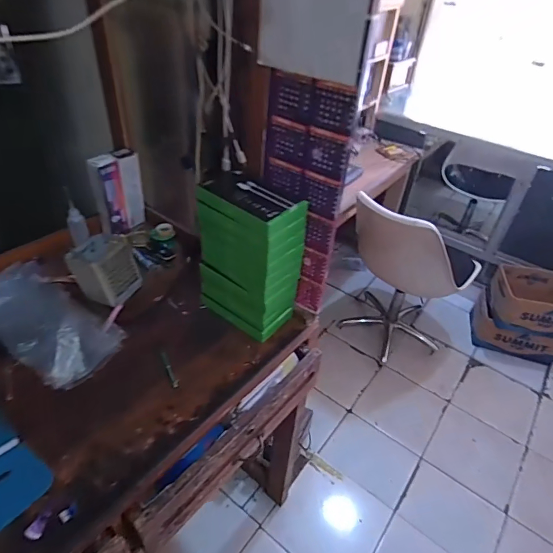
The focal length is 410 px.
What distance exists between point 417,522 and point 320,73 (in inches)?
54.20

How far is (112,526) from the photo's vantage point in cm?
51.4

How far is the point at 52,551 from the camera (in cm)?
47.3

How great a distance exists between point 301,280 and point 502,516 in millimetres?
1165

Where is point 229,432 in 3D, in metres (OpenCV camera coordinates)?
(-0.071, 0.237, 0.620)

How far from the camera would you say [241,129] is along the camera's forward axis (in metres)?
0.634

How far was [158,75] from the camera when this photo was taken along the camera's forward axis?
0.904 metres

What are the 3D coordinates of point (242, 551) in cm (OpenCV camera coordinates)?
(-9.4, 76.3, 113.6)

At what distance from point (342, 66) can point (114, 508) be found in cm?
62.8

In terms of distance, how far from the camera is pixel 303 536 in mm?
1164

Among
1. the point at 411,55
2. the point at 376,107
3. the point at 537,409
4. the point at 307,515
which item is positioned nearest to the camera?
the point at 307,515

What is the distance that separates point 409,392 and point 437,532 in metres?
0.477

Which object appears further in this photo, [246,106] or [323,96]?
[246,106]

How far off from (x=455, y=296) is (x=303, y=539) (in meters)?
1.282

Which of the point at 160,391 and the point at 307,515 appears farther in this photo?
the point at 307,515

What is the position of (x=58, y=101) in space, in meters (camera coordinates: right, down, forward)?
(-0.437, -0.351, 0.819)

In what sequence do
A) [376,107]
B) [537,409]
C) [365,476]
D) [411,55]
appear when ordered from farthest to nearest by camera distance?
[411,55] > [376,107] > [537,409] > [365,476]

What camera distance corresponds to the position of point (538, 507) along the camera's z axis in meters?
1.337

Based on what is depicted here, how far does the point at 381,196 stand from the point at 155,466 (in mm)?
1668

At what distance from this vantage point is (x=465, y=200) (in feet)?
7.373

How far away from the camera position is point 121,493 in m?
0.524

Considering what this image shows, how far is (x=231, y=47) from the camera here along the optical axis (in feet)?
1.847
